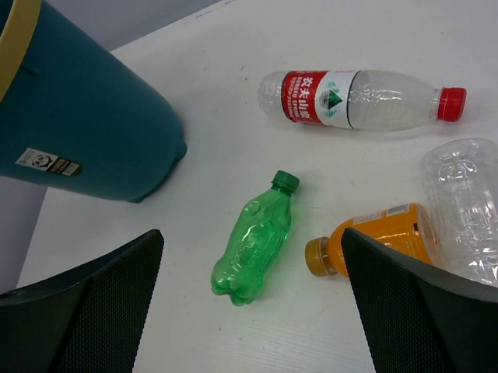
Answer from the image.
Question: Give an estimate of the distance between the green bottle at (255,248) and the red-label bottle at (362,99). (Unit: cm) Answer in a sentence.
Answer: The vector from the green bottle at (255,248) to the red-label bottle at (362,99) has a length of 19.7 cm.

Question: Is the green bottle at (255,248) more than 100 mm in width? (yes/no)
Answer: No.

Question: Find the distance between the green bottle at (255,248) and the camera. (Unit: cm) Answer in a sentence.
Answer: The green bottle at (255,248) has a depth from the camera of 34.6 cm.

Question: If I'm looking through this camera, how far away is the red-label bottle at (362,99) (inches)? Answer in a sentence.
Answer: The camera sees the red-label bottle at (362,99) at a depth of 12.4 in.

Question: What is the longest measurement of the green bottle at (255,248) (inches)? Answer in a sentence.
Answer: The physical length of the green bottle at (255,248) comes to roughly 6.0 in.

